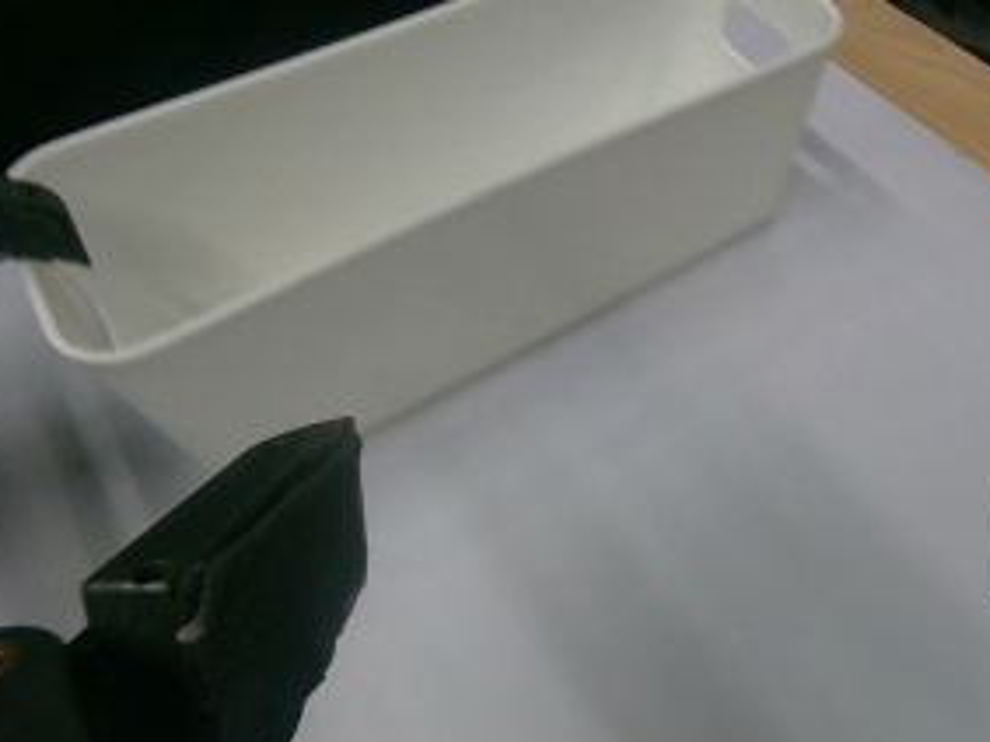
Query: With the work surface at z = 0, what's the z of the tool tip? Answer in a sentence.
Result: I'd estimate 156 mm.
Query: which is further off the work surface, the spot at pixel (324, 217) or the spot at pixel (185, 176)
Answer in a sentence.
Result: It's the spot at pixel (185, 176).
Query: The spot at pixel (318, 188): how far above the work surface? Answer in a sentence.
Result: It's 45 mm up.
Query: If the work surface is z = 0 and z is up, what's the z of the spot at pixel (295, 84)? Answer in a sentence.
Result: It's 90 mm up.
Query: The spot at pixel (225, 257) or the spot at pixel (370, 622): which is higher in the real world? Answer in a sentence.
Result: The spot at pixel (225, 257) is higher.
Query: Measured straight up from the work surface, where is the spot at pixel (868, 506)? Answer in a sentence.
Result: Its height is 0 mm.
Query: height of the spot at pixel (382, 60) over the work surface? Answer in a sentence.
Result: Its height is 86 mm.
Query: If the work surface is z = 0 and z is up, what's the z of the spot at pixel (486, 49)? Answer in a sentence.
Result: Its height is 75 mm.
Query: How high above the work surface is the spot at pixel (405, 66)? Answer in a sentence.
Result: It's 80 mm up.
